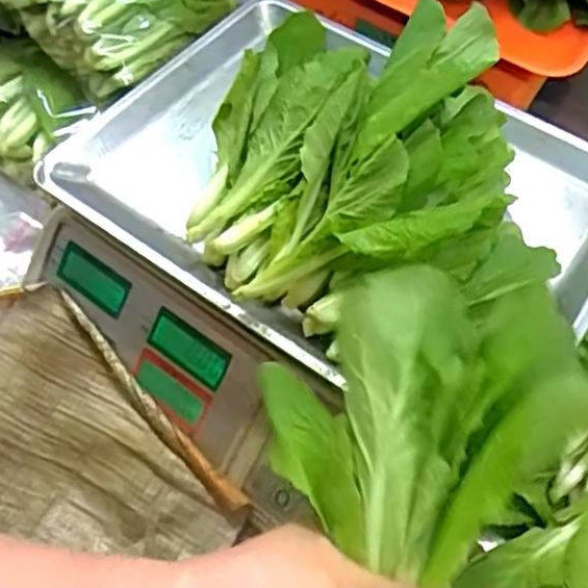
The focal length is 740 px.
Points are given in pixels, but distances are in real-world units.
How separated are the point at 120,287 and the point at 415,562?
0.884 ft

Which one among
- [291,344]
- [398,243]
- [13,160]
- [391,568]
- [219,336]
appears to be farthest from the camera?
[13,160]

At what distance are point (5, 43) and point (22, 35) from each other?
0.032 metres

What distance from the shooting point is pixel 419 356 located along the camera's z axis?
328mm

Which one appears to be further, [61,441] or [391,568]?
[61,441]

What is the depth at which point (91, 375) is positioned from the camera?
1.638ft

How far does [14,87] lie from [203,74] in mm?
171

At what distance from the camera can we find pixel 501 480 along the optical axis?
0.289 m

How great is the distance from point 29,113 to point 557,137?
0.404 meters

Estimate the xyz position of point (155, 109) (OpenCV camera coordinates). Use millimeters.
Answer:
(-97, -130, 516)

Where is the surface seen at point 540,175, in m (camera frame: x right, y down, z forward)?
(0.165, -0.079, 0.476)

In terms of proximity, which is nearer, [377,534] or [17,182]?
[377,534]

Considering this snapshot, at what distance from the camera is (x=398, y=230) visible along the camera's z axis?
0.373 meters

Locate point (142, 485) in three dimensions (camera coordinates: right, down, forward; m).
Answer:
(-0.092, 0.115, 0.469)

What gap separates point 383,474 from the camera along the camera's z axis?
307mm

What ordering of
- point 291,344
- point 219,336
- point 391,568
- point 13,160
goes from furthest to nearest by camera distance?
point 13,160
point 219,336
point 291,344
point 391,568

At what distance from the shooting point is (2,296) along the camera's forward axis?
0.510m

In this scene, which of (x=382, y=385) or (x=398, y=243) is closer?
(x=382, y=385)

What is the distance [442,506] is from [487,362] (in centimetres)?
6.1

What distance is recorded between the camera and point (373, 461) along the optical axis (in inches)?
12.17

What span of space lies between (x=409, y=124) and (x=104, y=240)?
0.680 ft

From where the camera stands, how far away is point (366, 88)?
0.425 metres

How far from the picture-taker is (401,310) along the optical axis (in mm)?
328
